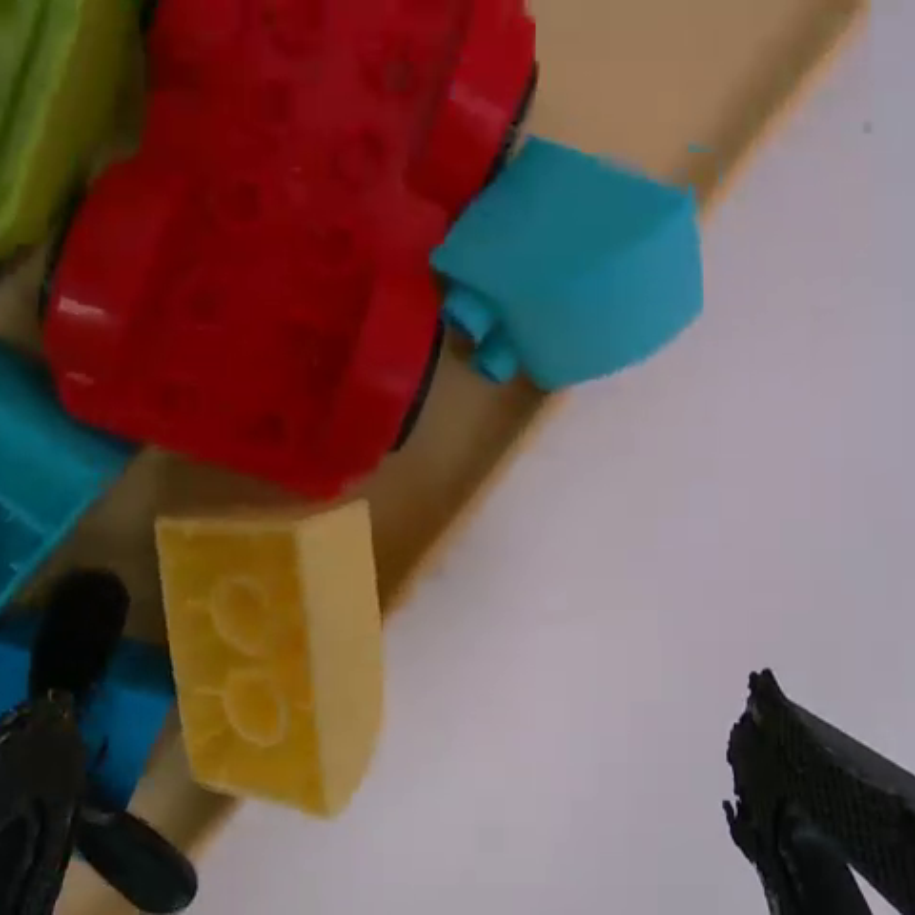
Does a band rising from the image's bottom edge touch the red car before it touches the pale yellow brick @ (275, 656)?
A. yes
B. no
B. no

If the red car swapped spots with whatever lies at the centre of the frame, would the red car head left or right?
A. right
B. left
A. right

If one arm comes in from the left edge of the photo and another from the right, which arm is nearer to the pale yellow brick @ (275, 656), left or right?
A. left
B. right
A. left

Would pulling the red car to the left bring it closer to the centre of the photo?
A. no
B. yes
A. no

